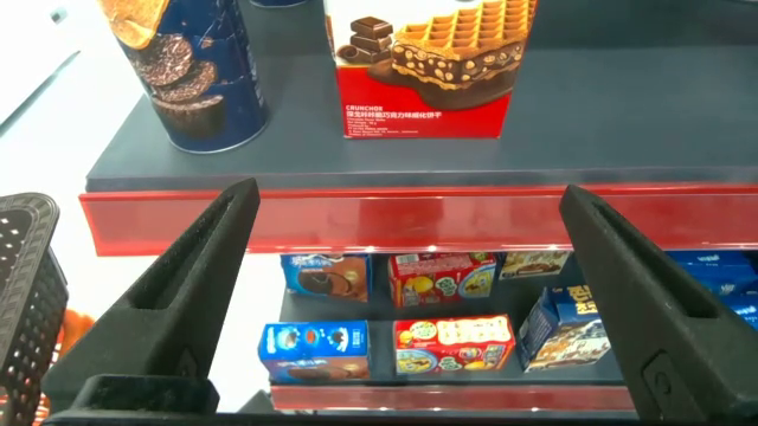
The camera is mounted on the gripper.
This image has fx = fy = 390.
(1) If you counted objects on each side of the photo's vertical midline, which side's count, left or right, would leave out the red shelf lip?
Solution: Left.
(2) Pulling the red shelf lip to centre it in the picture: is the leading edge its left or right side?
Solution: Left.
